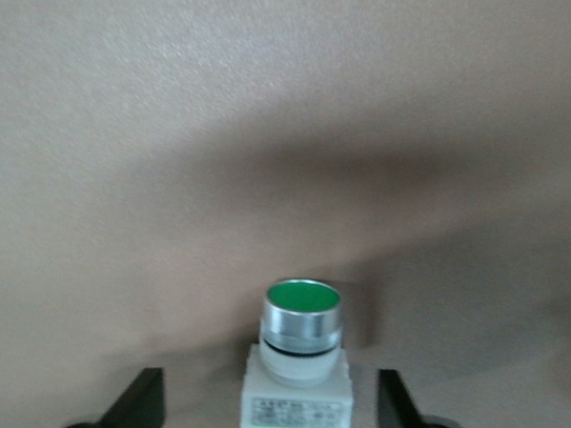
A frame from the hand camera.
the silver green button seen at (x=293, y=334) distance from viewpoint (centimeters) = 13.0
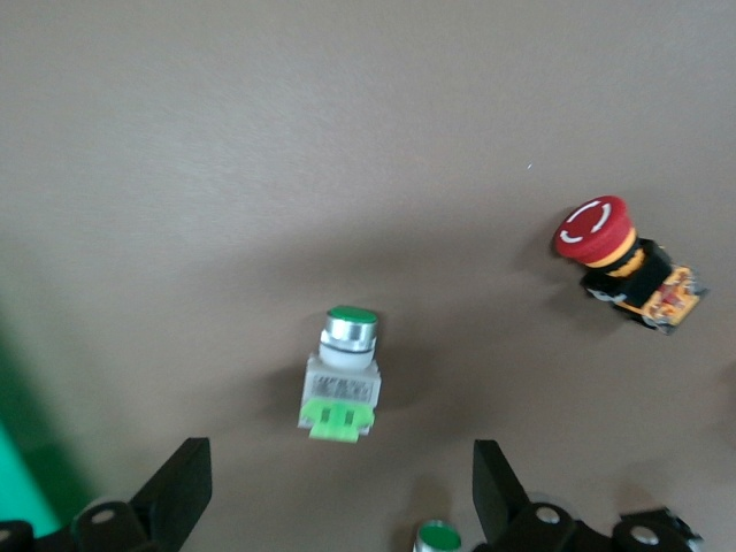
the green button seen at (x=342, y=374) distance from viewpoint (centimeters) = 22.2
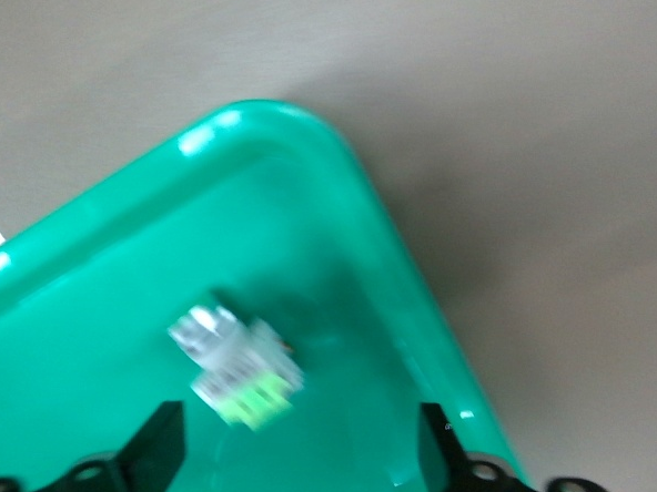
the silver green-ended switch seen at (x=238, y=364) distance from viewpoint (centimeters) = 19.5
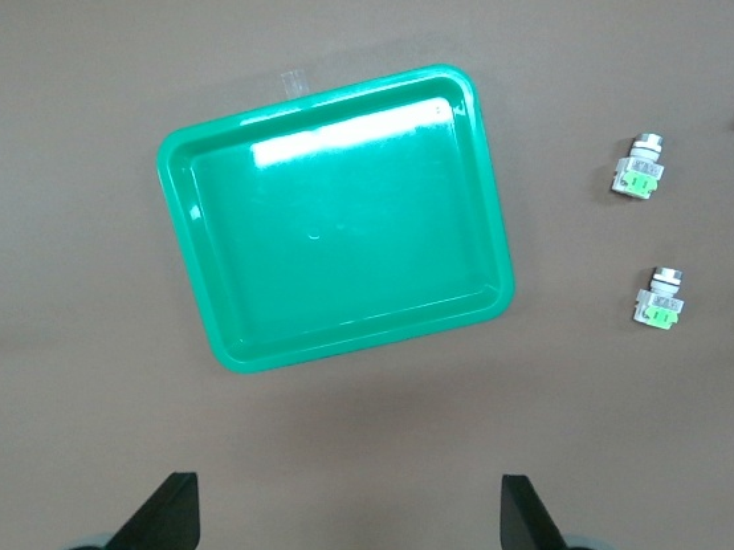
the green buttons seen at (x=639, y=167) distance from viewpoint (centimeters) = 51.5
